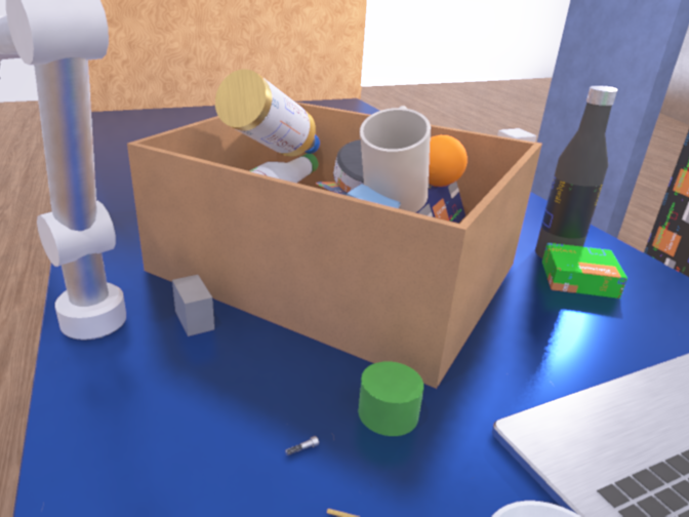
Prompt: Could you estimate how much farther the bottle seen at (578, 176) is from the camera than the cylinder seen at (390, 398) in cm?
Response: 25.9

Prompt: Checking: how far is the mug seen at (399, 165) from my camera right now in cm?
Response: 53.5

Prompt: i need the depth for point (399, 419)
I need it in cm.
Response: 46.6

